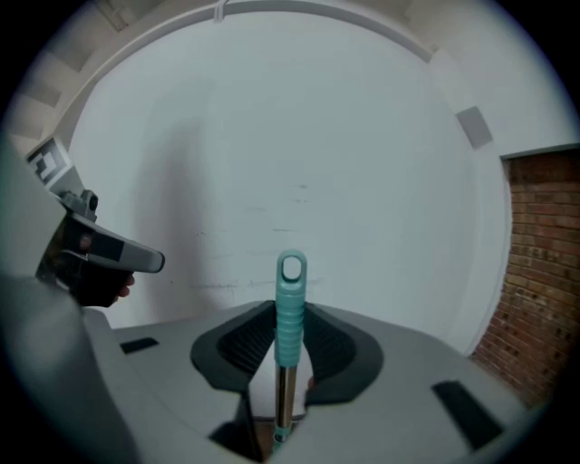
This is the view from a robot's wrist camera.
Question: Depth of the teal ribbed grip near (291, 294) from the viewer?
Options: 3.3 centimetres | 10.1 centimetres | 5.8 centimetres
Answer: 10.1 centimetres

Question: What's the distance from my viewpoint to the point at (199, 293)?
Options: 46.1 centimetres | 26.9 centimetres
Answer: 26.9 centimetres

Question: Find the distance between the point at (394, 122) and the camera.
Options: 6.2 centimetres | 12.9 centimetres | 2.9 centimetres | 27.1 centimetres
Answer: 27.1 centimetres

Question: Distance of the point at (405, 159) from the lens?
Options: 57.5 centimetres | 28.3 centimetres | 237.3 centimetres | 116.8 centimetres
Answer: 28.3 centimetres

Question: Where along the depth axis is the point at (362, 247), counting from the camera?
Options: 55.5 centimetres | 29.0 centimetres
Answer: 29.0 centimetres

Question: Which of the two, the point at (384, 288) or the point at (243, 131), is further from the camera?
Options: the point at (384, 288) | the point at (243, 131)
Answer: the point at (384, 288)

